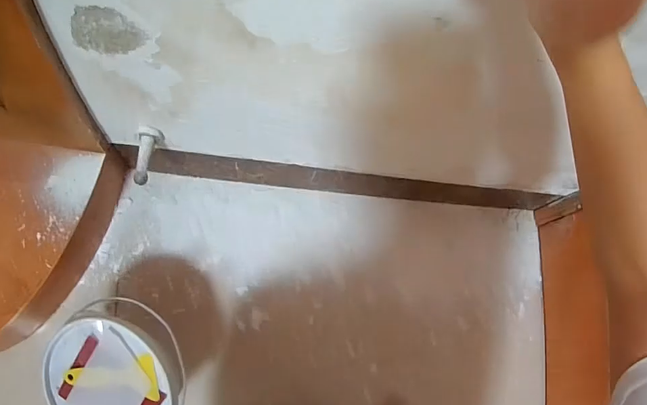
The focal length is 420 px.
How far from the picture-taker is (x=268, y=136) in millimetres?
537

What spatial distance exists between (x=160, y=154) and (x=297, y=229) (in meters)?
0.255

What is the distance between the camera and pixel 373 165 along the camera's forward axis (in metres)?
0.616

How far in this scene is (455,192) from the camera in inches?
27.25

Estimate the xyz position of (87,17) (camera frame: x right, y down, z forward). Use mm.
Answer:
(-218, -155, 301)

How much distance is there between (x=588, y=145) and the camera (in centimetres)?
19.3

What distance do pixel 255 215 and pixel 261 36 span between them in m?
0.391

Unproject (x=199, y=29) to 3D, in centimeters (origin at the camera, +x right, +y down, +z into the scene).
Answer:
(-10.9, -14.2, 32.0)

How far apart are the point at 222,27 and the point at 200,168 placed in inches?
14.26

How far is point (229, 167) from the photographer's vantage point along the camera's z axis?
63.6 cm

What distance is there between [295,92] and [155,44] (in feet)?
0.512

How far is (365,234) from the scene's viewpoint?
0.710 m

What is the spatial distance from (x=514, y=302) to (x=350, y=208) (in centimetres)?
36.6

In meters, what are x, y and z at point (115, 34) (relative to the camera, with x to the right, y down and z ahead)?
(-0.198, -0.147, 0.326)

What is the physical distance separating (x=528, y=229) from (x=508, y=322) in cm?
19.8

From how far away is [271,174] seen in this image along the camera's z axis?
0.664 m

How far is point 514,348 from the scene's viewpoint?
2.322 feet

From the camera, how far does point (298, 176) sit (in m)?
0.663
